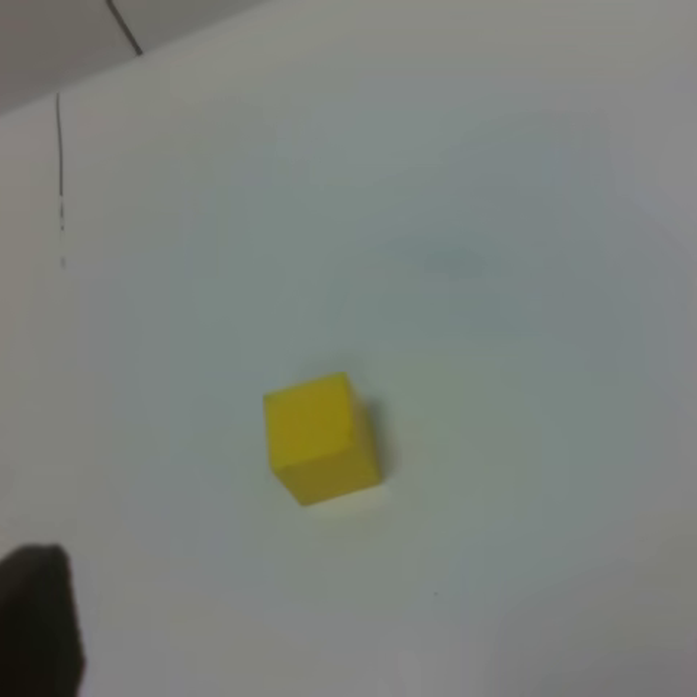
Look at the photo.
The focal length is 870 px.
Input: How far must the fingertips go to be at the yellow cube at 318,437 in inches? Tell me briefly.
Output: The fingertips are 10.6 inches from the yellow cube at 318,437.
